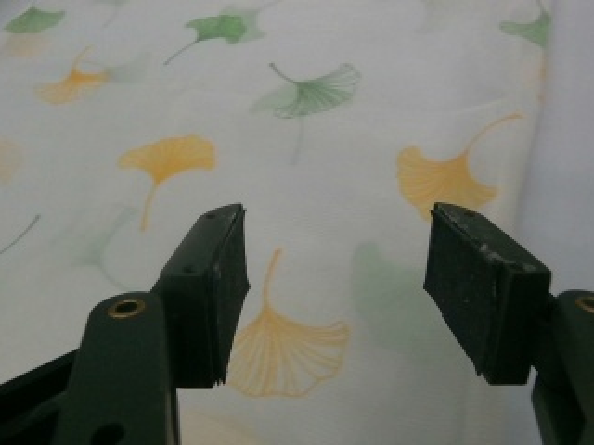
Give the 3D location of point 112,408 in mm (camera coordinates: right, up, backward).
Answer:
(-23, -23, -51)

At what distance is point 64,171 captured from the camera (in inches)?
9.40

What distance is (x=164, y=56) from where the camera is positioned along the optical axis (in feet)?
0.93

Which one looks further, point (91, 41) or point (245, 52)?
point (91, 41)

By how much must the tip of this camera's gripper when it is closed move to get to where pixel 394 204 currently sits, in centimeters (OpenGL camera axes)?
(2.9, 1.4, -6.3)

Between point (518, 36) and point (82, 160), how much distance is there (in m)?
0.26

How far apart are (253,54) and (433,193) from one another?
157 mm

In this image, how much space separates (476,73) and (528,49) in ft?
0.10

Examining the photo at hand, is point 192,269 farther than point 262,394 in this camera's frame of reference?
No

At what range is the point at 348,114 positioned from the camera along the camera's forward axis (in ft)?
0.69

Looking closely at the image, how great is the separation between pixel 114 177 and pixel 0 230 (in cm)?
6.5

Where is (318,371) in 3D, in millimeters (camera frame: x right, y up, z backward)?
(8, -53, -143)

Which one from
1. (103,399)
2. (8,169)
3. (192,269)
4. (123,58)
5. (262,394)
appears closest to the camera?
(103,399)

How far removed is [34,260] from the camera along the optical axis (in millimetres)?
204

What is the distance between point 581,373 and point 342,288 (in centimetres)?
10.5

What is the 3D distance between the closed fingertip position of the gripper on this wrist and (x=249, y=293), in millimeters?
68

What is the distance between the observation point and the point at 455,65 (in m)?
0.21

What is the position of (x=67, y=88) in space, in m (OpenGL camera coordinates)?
(-0.160, 0.095, -0.288)

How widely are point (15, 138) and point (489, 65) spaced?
29.2cm

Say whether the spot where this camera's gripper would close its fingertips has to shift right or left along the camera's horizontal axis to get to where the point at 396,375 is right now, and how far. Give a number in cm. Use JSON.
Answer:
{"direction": "right", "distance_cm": 2.0}

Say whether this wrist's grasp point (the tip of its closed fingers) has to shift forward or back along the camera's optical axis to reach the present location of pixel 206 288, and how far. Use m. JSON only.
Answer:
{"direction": "back", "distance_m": 0.038}

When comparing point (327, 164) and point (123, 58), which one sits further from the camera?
point (123, 58)

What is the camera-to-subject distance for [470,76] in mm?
207

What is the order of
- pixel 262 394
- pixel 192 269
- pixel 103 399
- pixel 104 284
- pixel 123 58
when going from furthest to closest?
1. pixel 123 58
2. pixel 104 284
3. pixel 262 394
4. pixel 192 269
5. pixel 103 399

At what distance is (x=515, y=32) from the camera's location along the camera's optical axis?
21.7cm

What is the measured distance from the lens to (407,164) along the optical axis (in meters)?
0.18

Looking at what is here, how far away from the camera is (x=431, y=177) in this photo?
0.18 metres
